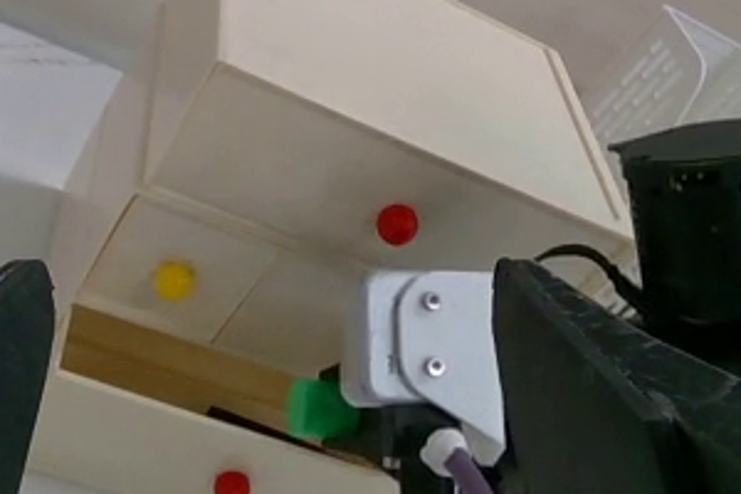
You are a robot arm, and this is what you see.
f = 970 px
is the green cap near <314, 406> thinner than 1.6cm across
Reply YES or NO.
NO.

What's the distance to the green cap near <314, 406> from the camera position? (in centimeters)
42.8cm.

